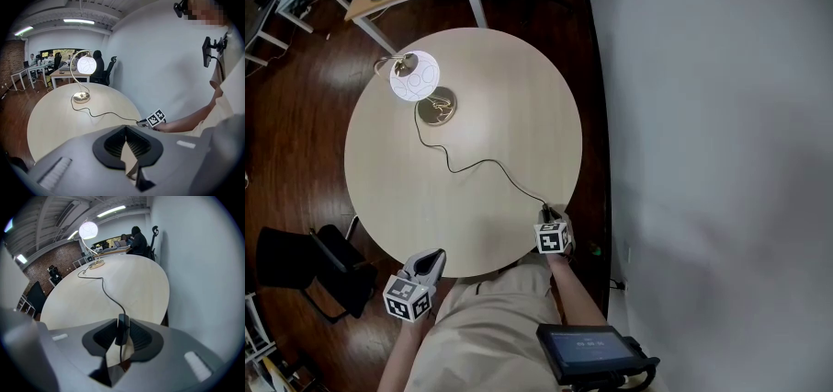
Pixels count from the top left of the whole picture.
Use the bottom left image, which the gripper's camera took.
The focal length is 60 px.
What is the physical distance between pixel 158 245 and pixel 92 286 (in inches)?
72.37

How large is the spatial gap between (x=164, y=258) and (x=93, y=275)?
1.236m

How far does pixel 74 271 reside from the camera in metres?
0.542

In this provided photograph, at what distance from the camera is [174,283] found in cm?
58.3

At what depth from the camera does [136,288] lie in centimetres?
19.4

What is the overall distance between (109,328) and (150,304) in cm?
11.7

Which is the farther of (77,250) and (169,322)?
(77,250)

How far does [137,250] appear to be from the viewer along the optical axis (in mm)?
1024

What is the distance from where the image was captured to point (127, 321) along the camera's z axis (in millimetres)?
108

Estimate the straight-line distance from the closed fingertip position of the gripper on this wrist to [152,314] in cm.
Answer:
7.8

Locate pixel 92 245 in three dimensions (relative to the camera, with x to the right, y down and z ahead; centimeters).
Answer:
(-235.1, -355.3, 333.8)

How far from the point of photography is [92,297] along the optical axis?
0.199 meters

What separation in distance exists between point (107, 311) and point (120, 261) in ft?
1.401

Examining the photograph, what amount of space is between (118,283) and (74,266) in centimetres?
592.0

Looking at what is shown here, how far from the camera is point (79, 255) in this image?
3.865 meters

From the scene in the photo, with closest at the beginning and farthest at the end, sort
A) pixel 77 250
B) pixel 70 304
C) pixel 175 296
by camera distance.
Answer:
pixel 70 304
pixel 175 296
pixel 77 250

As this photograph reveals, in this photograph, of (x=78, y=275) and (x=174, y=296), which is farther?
(x=174, y=296)

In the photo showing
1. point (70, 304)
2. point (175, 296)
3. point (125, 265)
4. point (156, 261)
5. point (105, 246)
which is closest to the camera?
point (70, 304)

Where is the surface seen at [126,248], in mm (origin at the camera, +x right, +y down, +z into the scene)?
(68, -903, 997)

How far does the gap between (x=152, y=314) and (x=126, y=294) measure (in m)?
0.097

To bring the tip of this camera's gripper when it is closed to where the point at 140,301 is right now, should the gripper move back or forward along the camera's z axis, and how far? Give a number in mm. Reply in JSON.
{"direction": "forward", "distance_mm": 50}

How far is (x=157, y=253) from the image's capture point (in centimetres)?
133.1

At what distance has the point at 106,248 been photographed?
1160mm

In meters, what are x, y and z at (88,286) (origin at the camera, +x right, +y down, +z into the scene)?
(-0.172, -0.033, 0.259)

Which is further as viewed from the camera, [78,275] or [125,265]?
[78,275]

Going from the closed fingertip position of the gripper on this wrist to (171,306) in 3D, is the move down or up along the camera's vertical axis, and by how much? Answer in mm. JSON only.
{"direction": "down", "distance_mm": 119}

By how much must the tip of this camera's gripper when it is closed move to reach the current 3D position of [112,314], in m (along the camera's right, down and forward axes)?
(-0.022, 0.002, 0.037)
